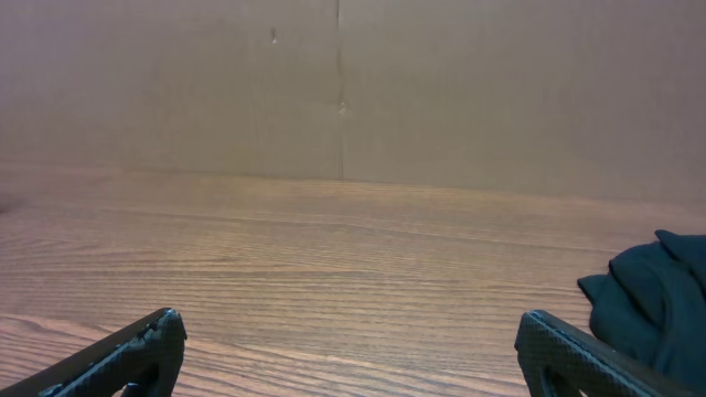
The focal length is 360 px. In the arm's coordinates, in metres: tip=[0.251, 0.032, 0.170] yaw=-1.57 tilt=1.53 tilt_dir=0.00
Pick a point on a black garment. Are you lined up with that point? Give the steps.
Black garment: pixel (648, 297)
Spot straight below the gripper: below the picture
Gap right in the picture ≈ 0.277 m
Gap up in the picture ≈ 0.187 m
Picture right, in the arm's axes = (cos(yaw), sin(yaw)) = (cos(-1.57), sin(-1.57)) = (0.001, -1.000)
Picture up, in the arm's axes = (-sin(yaw), cos(yaw)) = (1.000, 0.001)
Move = gap right * picture right + gap up * picture up = 0.277 * (0.001, -1.000) + 0.187 * (1.000, 0.001) = (0.187, -0.277) m
New position = tip + move = (0.251, 0.032) + (0.187, -0.277) = (0.438, -0.245) m
Distance to move = sqrt(0.187^2 + (-0.277)^2) = 0.334 m
Lined up (within 0.02 m)? 0.334 >= 0.02, so no
